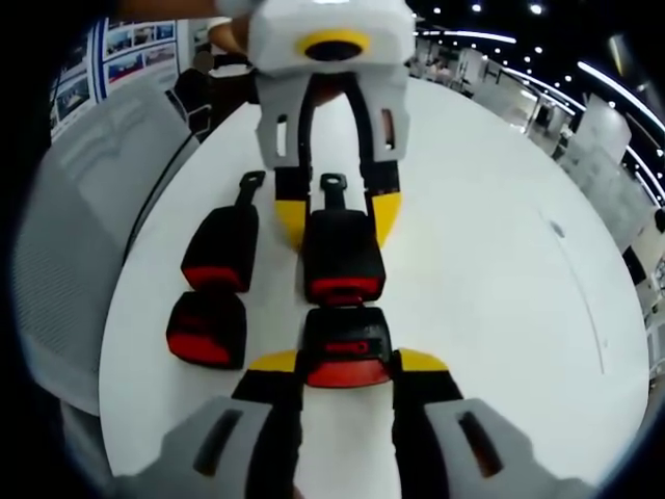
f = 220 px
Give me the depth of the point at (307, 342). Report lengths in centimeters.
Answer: 11.4
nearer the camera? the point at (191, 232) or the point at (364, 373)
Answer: point at (364, 373)
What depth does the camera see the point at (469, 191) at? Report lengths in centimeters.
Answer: 25.1
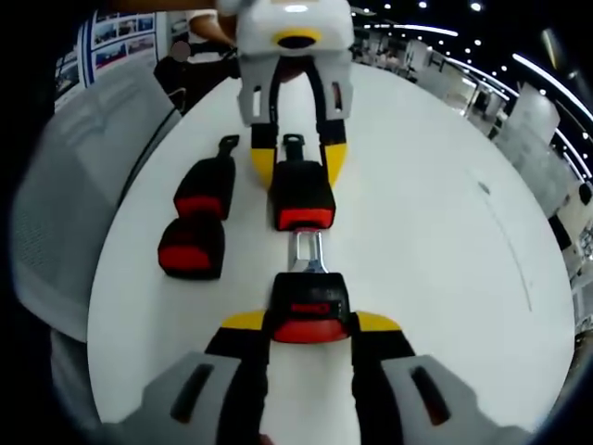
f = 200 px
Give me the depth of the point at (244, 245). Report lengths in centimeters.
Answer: 15.9
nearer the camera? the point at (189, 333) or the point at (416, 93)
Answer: point at (189, 333)
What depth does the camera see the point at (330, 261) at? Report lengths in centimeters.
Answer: 15.6
